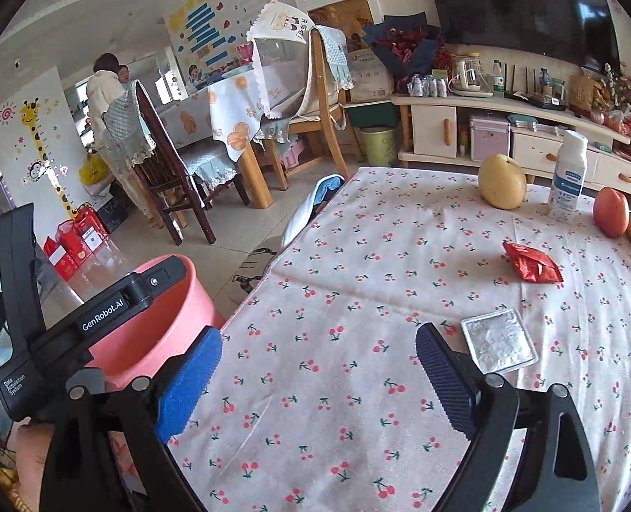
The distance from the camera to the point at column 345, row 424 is 6.9 in.
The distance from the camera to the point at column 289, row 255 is 13.9 in.
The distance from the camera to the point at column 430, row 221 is 13.3 in.
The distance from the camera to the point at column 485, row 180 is 12.1 in.
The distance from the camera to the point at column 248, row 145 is 49.3 in.
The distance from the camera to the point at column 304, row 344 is 9.6 in.
